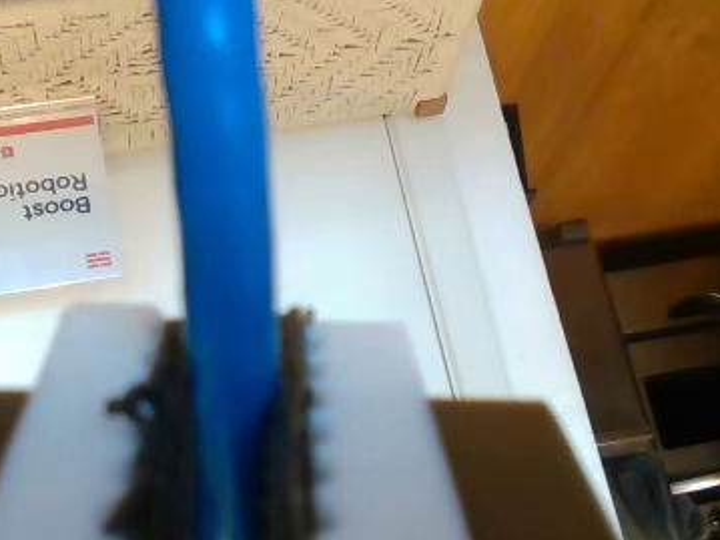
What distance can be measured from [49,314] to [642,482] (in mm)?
1963

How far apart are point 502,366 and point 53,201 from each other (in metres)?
0.614

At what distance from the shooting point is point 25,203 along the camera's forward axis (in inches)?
58.84

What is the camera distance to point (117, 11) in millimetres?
1382

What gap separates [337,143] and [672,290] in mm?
1916

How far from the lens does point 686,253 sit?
3452mm

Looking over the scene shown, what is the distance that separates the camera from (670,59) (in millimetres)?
2536

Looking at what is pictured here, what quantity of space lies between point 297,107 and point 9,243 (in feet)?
1.399

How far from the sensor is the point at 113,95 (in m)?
1.531

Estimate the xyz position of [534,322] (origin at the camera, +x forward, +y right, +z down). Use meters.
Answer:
(1.643, 0.231, 0.070)

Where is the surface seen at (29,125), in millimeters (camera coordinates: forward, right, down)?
(1534, -418, -183)

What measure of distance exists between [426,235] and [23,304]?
1.784 ft

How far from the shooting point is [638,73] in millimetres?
2562

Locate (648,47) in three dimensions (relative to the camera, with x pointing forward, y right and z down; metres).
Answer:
(2.477, 0.559, -0.431)

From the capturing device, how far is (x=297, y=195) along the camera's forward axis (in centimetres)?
167.6

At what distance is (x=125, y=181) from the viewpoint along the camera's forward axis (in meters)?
1.638

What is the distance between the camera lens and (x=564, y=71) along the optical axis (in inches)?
98.18

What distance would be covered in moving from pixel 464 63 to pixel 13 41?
2.240 ft
